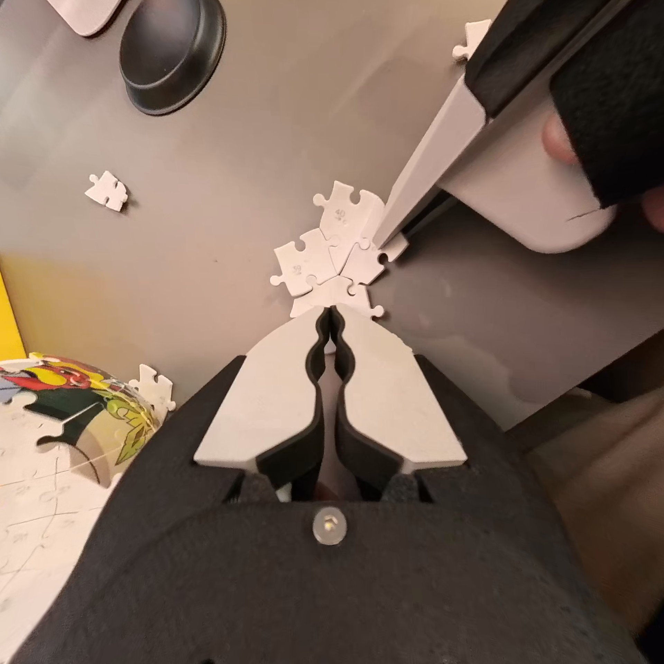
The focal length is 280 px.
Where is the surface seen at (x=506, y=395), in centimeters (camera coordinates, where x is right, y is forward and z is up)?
(7.5, 12.0, -2.7)

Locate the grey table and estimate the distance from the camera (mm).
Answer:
(251, 150), 172 mm

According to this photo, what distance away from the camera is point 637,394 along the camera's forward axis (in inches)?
4.87

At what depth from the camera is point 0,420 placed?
92 millimetres

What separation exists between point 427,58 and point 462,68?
19mm

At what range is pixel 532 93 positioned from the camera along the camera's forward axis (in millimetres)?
75

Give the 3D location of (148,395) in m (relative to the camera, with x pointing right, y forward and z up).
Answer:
(-0.119, 0.180, -0.041)

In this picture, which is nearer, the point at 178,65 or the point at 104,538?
the point at 104,538

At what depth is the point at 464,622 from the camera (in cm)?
3.9

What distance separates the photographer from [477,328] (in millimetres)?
125

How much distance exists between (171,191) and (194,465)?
19.7 cm

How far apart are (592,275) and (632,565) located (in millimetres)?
111

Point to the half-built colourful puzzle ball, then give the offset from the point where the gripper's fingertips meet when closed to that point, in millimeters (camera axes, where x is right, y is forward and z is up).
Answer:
[71,406], offset (-100, -36, -39)

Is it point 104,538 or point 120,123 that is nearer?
point 104,538

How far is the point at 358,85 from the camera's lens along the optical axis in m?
0.15

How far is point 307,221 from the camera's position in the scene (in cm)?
15.7

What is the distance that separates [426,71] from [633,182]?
127 millimetres

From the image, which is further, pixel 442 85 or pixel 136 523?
pixel 442 85

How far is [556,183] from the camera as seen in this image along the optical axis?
0.08 meters
